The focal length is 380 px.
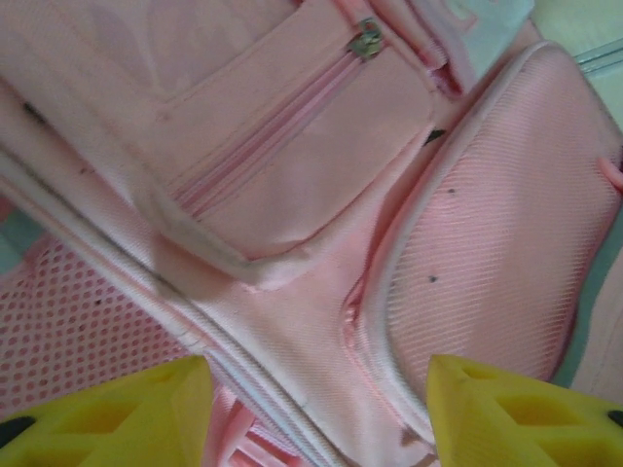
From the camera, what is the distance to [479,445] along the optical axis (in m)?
0.066

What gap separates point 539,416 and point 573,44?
2.560 feet

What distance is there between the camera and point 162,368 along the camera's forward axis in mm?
83

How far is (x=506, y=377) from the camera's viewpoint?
7.6cm

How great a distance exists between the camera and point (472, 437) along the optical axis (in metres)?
0.068

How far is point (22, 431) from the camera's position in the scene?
2.37 inches

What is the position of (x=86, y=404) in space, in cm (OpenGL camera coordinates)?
(-4.1, -3.2, -6.9)

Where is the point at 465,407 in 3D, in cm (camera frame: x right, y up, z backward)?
(2.9, -3.3, -7.1)

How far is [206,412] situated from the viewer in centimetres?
9.1

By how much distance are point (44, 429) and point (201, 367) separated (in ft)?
0.105

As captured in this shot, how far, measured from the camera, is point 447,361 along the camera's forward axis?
84mm

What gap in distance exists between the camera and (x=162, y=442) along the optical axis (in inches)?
2.64

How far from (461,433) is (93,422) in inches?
2.72

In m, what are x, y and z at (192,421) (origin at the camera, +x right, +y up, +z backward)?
(-0.026, -0.041, -0.082)

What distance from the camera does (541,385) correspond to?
2.84 inches
